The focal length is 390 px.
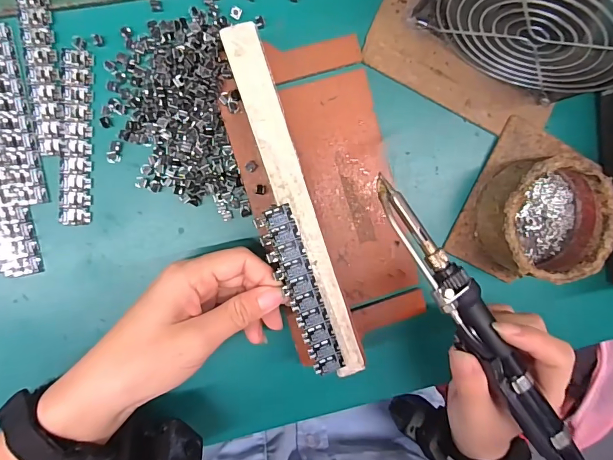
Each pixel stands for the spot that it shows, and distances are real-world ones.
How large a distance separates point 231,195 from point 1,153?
0.461 ft

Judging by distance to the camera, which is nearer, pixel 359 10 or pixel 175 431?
pixel 175 431

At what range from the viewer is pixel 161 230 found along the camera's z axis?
10.63 inches

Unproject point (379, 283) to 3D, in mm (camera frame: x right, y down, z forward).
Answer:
(53, 39, 281)

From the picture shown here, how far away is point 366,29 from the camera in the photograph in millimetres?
269

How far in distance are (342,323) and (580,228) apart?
0.644 feet

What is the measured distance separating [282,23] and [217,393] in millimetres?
265

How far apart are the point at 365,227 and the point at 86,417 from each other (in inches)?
7.72

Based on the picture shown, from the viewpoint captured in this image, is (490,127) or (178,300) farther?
(490,127)

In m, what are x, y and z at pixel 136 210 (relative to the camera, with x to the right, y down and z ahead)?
(-0.113, -0.013, 0.268)

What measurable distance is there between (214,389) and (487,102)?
289 millimetres

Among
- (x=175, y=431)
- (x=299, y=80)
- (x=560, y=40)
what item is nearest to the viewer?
(x=560, y=40)

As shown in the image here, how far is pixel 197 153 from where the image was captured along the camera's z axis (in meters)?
0.262

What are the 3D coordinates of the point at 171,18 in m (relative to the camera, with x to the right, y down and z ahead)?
(-0.085, -0.133, 0.255)

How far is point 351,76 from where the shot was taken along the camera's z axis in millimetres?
269

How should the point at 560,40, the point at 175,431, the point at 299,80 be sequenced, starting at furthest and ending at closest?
the point at 299,80, the point at 175,431, the point at 560,40

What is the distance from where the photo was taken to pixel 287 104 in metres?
0.264

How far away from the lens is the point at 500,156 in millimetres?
283

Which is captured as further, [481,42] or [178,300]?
[481,42]

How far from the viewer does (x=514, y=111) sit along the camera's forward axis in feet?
0.926

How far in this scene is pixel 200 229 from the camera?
272 mm

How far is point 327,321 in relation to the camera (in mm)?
245

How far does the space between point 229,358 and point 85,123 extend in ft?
0.622
